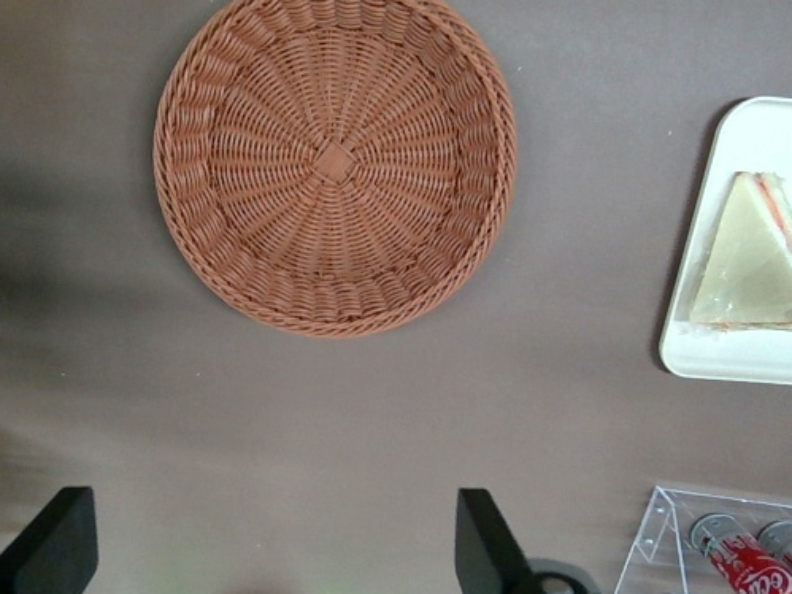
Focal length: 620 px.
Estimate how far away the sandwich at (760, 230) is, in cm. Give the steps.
True size ≈ 14.3 cm
Edge pixels: (759, 327), (762, 173)
Apparent size = √((762 − 759)² + (327 − 173)²) = 154 px
Distance = focal length × true size / apparent size = 620 × 14.3 / 154 = 57.6 cm
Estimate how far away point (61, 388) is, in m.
0.62
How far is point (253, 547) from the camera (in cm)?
67.8
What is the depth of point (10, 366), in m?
0.61
